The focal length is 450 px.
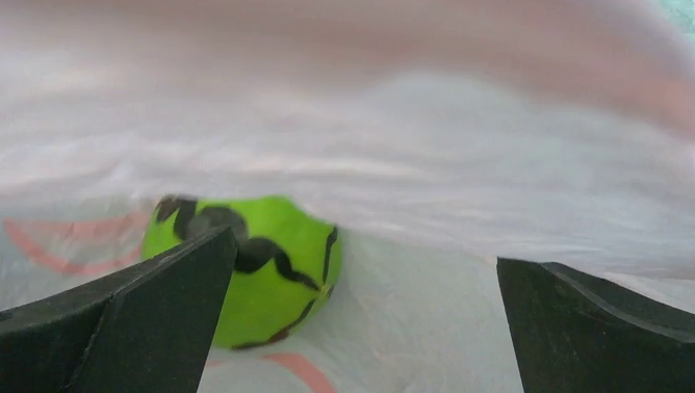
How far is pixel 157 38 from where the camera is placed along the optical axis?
9.49 inches

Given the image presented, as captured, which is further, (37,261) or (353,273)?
(37,261)

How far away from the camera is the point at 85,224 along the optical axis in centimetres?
28.6

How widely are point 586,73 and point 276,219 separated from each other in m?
0.196

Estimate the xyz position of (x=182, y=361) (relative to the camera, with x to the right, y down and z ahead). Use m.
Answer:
(-0.042, 0.042, 0.118)

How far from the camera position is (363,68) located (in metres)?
0.243

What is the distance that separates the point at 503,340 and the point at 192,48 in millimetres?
222

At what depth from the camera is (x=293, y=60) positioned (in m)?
0.242

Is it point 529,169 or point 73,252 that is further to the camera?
point 73,252

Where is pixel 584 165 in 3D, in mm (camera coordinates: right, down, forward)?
(130, -17, 238)

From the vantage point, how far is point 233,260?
16.0cm

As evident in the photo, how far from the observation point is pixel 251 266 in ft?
0.582

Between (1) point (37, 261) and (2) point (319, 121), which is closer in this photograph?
(2) point (319, 121)

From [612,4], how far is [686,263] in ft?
0.508

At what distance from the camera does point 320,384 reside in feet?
0.795

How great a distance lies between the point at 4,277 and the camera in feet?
0.933

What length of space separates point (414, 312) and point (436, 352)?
0.023 m

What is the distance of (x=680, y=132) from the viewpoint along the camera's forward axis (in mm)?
234

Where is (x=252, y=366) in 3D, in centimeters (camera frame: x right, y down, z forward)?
(-5.1, 9.3, 25.2)

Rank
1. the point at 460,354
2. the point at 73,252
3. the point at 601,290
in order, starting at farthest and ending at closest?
the point at 73,252, the point at 460,354, the point at 601,290

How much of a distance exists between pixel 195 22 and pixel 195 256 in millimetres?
161

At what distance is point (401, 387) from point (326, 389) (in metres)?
0.040

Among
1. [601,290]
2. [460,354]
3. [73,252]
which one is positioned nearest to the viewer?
[601,290]
